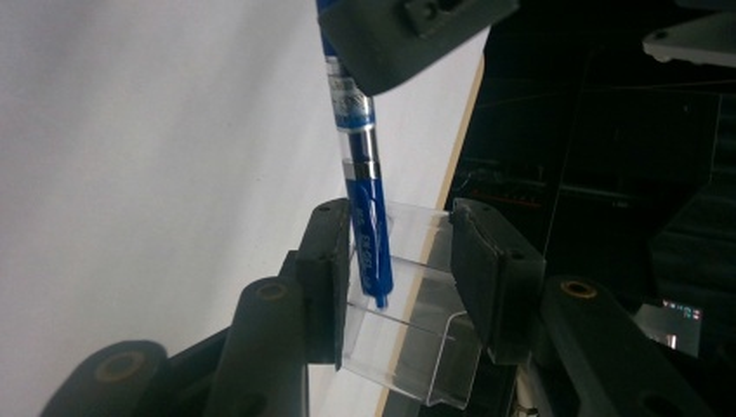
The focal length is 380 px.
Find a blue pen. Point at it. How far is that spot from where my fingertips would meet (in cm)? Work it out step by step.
Where the fingertips would meet: at (397, 229), depth ≈ 11.2 cm
Blue pen: at (351, 103), depth ≈ 10.1 cm
Ahead = object depth − fingertip depth = 10.1 − 11.2 = -1.1 cm
Right of the fingertips ≈ -1.3 cm
Down from the fingertips ≈ -3.5 cm
Distance = √(ahead² + right² + down²) = √((-1.1)² + (-1.3)² + (-3.5)²) = 3.9 cm
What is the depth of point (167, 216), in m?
0.152
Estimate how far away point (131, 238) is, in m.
0.141
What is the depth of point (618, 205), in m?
1.878
